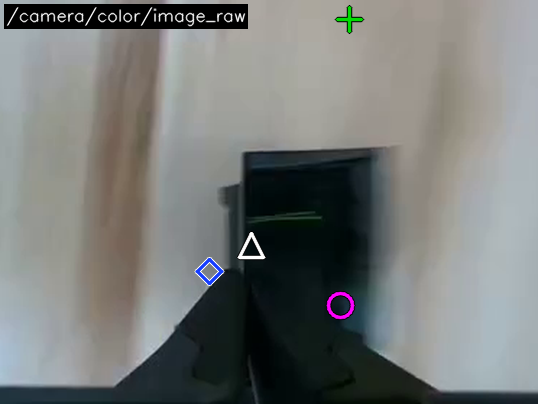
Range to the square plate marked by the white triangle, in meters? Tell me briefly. Maybe 0.126 meters.
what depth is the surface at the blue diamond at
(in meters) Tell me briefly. Somewhere near 0.127 meters.
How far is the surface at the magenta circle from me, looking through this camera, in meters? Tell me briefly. Approximately 0.142 meters.
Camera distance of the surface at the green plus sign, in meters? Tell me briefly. About 0.137 meters.
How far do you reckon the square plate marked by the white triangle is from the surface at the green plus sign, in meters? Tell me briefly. Around 0.069 meters, point to point.
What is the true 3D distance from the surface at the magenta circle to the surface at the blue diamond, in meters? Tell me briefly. About 0.042 meters, straight-line.
